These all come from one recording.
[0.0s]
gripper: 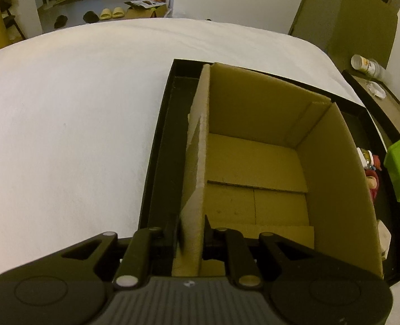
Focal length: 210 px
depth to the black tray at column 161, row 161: 0.23 m
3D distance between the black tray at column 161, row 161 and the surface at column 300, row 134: 0.17 m
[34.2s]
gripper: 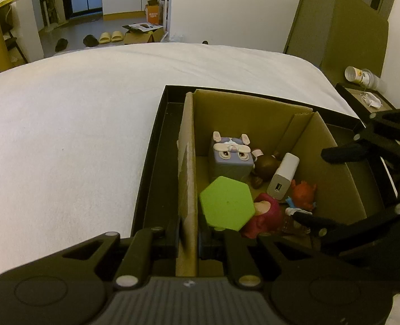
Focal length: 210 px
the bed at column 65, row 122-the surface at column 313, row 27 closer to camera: the bed at column 65, row 122
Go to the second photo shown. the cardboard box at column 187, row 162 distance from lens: 0.14 m
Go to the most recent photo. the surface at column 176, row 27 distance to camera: 1.22 m
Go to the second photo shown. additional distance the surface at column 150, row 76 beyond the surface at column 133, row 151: 0.11 m
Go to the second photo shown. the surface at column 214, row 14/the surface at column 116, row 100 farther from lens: the surface at column 214, row 14
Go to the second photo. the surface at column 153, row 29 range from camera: 1.21 m
